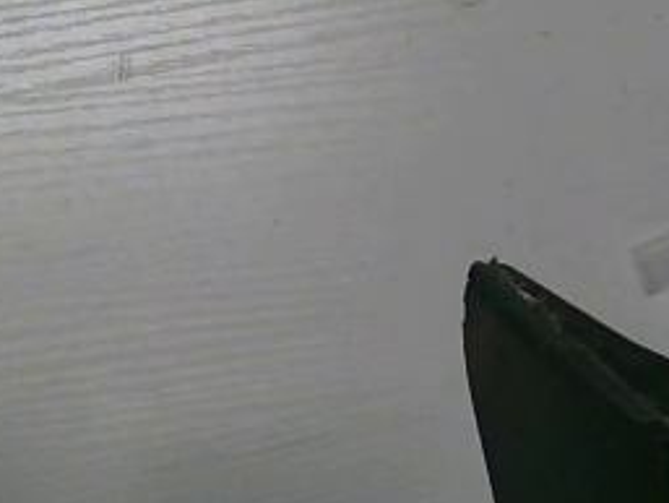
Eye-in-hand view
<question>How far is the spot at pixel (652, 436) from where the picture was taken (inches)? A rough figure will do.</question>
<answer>Depth: 4 inches.</answer>
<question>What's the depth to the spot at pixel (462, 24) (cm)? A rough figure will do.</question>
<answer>Roughly 30 centimeters.</answer>
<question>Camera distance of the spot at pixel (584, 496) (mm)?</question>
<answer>I'd estimate 107 millimeters.</answer>
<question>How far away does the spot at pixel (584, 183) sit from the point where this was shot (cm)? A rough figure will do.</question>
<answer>That's 31 centimeters.</answer>
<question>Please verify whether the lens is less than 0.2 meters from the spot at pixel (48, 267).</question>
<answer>No.</answer>
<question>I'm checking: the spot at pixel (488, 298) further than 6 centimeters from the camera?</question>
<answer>Yes.</answer>
